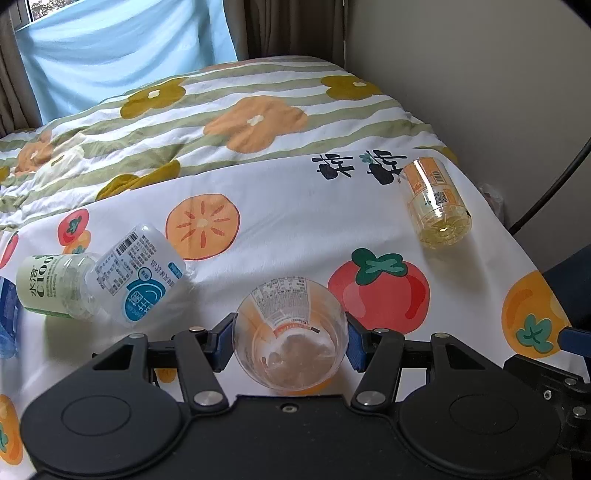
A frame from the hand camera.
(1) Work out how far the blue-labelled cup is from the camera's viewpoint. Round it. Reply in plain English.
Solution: The range from the camera to the blue-labelled cup is 7 inches.
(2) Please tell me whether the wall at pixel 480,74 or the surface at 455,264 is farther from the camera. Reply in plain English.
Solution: As for the wall at pixel 480,74 and the surface at 455,264, the farther away is the wall at pixel 480,74.
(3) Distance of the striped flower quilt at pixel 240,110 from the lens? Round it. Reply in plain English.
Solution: In this image, the depth of the striped flower quilt at pixel 240,110 is roughly 28 inches.
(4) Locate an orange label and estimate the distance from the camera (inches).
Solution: 299,326, 5 inches
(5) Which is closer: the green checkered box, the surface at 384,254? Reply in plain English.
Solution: I don't see a green checkered box.
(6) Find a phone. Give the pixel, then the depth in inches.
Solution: I don't see a phone.
